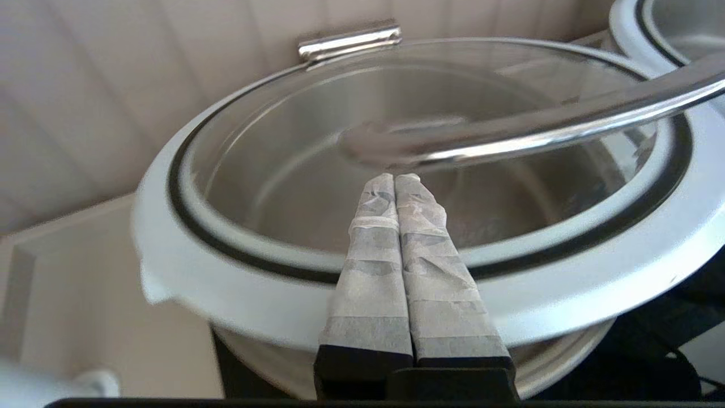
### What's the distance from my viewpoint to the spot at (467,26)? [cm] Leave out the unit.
47.1

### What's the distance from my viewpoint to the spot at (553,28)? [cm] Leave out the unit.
51.6

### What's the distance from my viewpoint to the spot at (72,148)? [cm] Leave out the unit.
39.3

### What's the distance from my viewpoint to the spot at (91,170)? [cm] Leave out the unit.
41.6

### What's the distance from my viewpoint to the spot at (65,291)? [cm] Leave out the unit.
37.3

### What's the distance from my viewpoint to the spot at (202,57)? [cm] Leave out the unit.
38.3

